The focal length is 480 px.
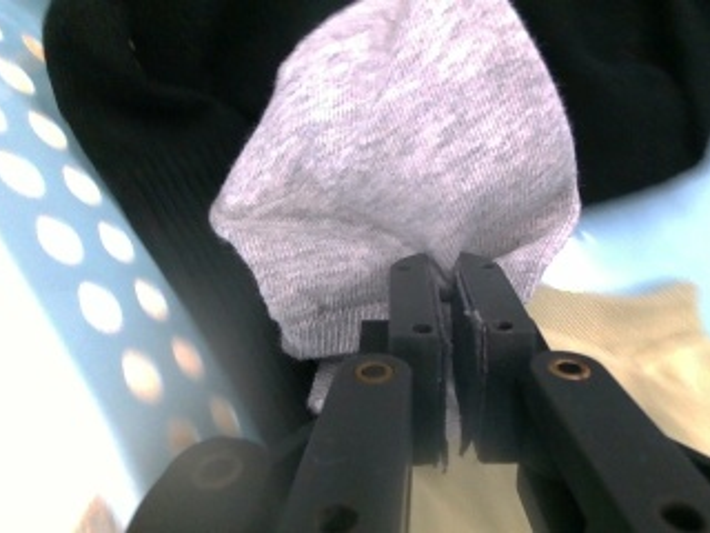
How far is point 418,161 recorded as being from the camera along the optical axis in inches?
3.48

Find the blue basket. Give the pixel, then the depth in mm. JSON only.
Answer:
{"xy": [27, 234], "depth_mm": 89}

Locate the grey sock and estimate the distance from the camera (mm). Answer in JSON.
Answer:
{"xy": [407, 167], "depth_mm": 89}

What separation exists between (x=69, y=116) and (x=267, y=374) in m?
0.07

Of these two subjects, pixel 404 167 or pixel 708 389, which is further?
pixel 708 389

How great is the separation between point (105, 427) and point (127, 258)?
0.132 feet

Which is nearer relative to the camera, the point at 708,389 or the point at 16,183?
the point at 16,183

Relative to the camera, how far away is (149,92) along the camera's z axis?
0.12 metres

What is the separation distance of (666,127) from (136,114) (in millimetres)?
134

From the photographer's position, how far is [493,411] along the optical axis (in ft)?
0.24

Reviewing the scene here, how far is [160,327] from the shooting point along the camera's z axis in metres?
0.10

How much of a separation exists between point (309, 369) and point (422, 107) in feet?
0.19

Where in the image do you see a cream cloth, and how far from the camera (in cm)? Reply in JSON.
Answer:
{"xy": [640, 345], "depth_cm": 13.3}

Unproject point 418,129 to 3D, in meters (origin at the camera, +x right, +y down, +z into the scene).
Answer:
(0.012, -0.025, 0.087)

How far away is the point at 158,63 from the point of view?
0.13 m

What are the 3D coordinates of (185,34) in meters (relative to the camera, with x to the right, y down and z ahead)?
(-0.045, -0.062, 0.133)

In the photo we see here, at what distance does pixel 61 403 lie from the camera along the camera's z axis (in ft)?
0.26

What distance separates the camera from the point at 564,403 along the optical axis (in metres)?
0.06

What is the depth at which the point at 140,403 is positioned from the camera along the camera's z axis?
3.43 inches

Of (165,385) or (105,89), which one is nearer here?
(165,385)
